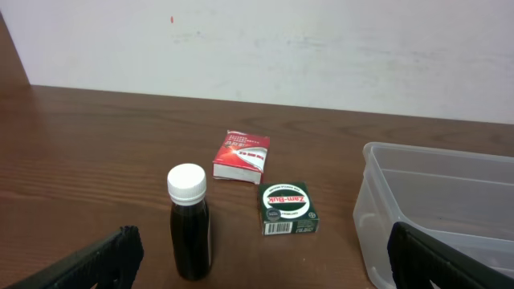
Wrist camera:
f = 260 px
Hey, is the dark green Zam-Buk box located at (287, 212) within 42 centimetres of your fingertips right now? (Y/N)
Y

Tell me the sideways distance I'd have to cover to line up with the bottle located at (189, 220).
Roughly 5.5 centimetres to the left.

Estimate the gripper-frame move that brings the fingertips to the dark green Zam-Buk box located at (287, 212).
It's 3.3 centimetres to the right, 12.6 centimetres down and 16.1 centimetres forward in the gripper's frame.

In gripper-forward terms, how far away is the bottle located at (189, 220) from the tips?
Something like 8.9 centimetres.

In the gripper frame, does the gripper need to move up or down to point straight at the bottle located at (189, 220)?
In the tool frame, pointing straight at the bottle located at (189, 220) requires the gripper to move down.

